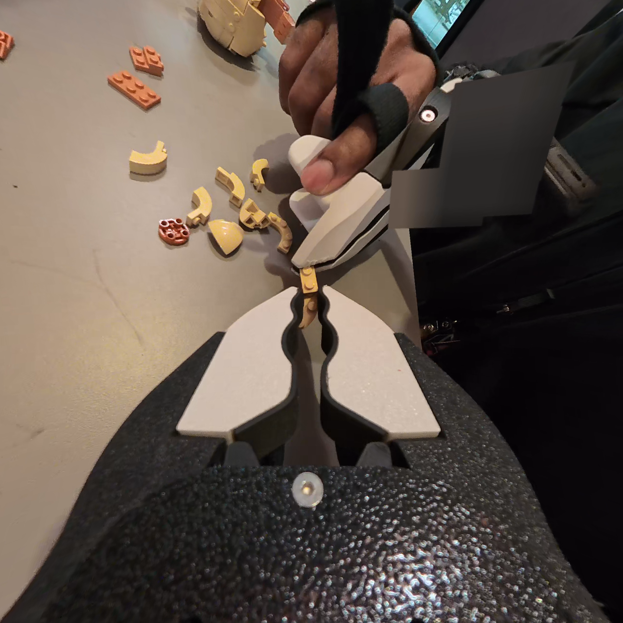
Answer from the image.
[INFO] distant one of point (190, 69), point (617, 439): point (190, 69)
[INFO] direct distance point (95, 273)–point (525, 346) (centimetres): 27.0
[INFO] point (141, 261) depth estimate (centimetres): 13.7
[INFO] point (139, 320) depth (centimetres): 12.7
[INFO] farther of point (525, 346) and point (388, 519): point (525, 346)
